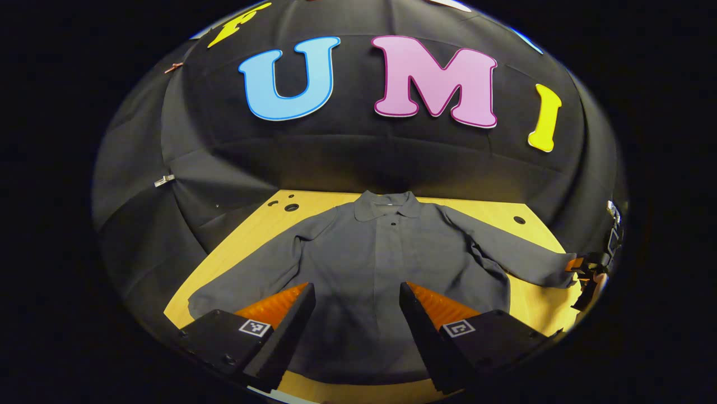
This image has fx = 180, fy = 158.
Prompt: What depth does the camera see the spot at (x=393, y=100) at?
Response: 37.7 centimeters

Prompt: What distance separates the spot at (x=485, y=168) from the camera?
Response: 46.9 centimeters

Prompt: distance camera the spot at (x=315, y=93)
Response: 39.1 centimeters

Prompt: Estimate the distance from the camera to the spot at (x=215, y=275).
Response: 31.2 centimeters

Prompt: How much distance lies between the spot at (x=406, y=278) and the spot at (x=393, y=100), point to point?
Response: 47.3 centimeters

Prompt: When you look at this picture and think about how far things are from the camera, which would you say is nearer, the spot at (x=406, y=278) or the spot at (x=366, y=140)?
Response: the spot at (x=406, y=278)

